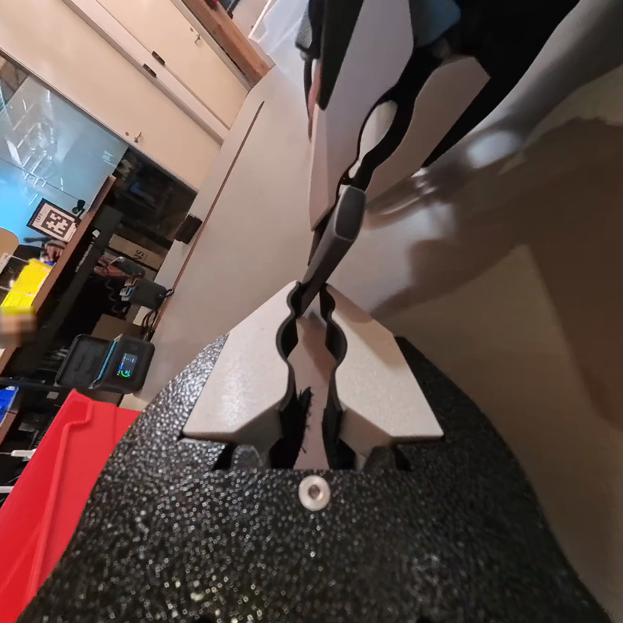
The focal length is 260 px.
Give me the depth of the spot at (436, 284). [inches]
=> 5.7 inches or so.
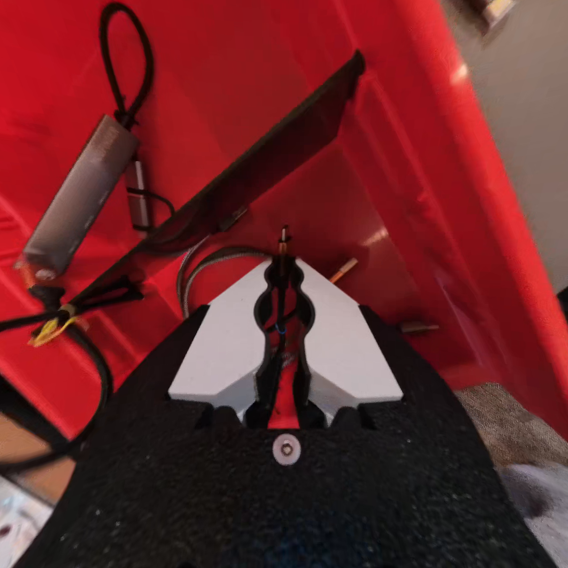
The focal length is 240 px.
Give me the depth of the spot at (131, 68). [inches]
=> 5.9 inches or so.
